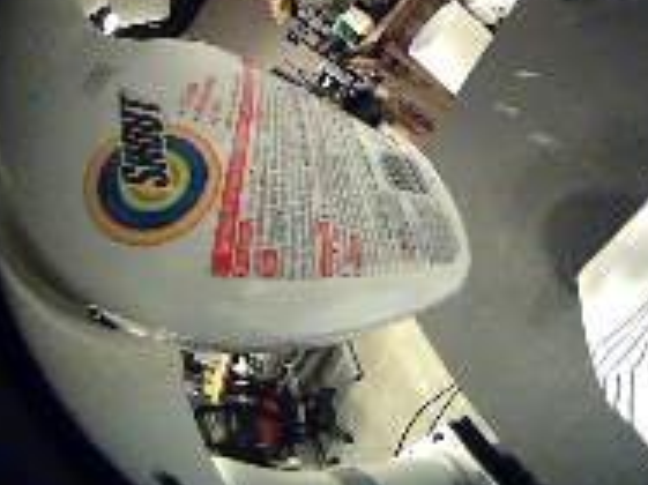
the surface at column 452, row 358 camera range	29.4 cm
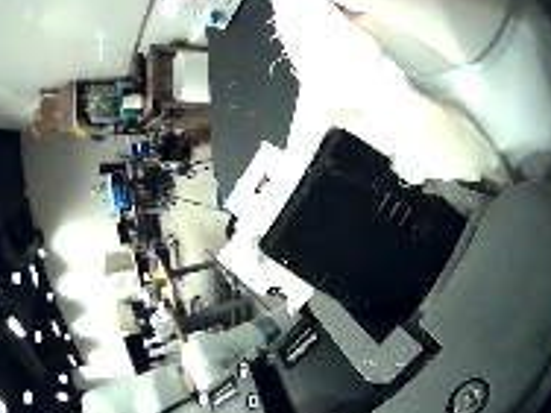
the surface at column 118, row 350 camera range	541.3 cm
